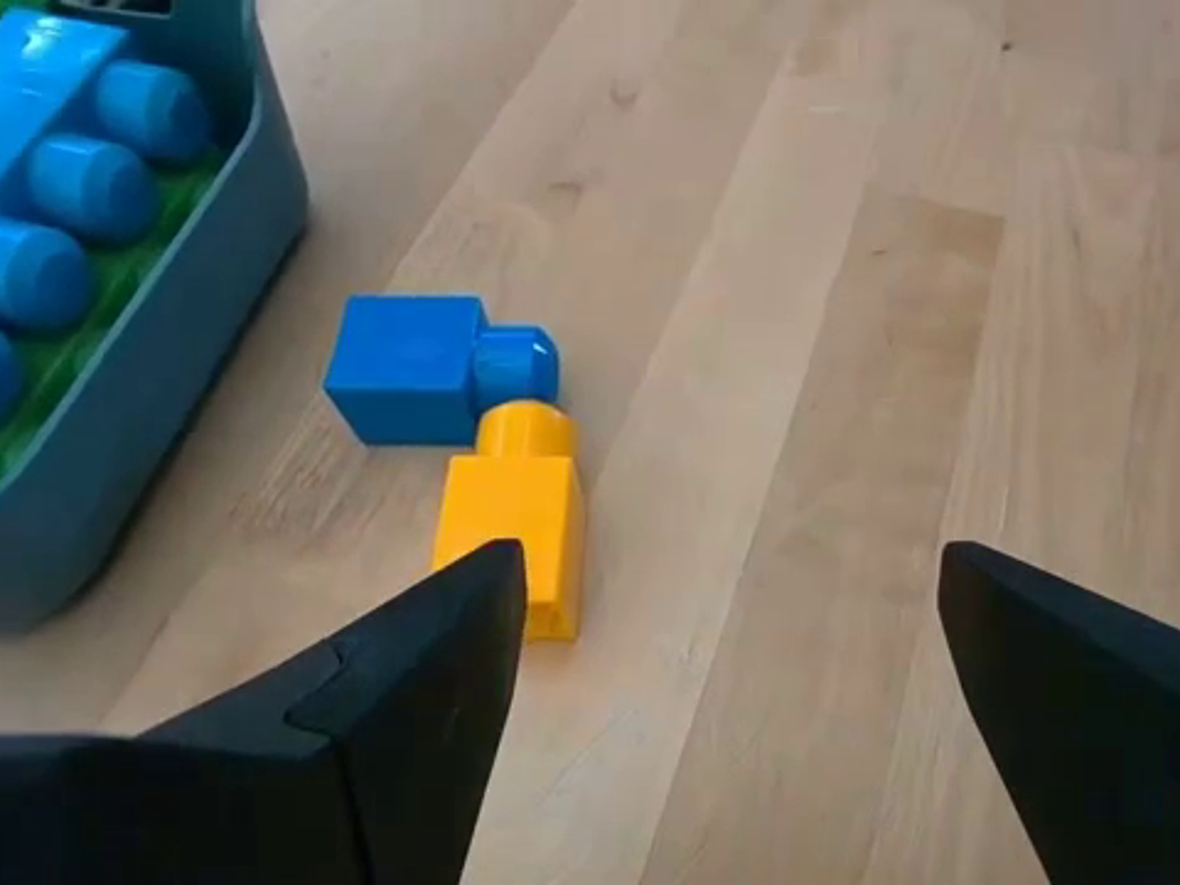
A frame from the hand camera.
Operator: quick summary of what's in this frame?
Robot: Two black gripper fingers over a wooden surface, with a yellow and a blue toy brick lying near a teal bin that has more blue studded pieces on a green base.
Operator: Tell me the width of the blue brick at (x=411, y=369) in the real world. (Unit: m) Roughly is fine.
Robot: 0.04 m
Operator: The blue brick at (x=411, y=369) — real length? (Unit: m) Roughly is fine.
Robot: 0.06 m
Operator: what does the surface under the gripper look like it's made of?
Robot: It looks like light-coloured wood.
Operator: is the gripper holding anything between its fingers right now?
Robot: No, the space between the fingers is empty.
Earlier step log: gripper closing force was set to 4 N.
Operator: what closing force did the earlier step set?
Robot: It was set to 4 N.
